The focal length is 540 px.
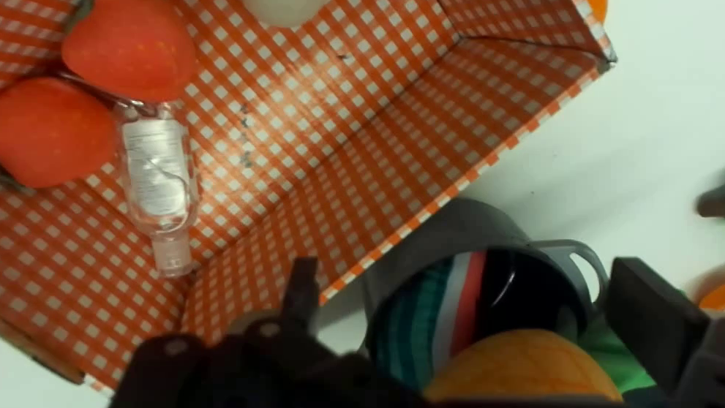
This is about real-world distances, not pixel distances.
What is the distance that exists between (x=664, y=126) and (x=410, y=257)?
194 mm

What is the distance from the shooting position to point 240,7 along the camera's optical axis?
27.2 cm

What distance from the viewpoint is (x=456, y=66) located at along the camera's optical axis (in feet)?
0.92

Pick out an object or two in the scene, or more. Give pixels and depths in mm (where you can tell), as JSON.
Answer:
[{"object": "clear bottle", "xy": [156, 172]}, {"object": "black pot", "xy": [448, 230], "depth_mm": 281}, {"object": "basket", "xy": [354, 222], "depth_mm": 253}]

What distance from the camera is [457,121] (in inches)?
9.85

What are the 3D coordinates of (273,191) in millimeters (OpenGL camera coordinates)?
(-52, 7, -314)

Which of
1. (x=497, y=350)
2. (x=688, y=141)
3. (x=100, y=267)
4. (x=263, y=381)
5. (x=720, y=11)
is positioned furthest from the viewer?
(x=688, y=141)

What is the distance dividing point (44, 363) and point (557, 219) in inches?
11.71

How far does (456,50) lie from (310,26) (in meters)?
0.08

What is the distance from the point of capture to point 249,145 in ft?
0.98

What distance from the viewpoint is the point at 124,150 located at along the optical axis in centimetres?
27.6

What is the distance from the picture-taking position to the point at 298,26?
0.913 ft

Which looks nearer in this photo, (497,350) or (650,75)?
(497,350)

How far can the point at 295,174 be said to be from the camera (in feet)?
1.03

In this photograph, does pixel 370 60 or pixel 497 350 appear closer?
pixel 497 350

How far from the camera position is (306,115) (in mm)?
299

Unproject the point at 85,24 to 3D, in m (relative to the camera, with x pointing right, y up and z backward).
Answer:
(-0.117, 0.076, -0.228)

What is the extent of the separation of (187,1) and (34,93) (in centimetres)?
8.4
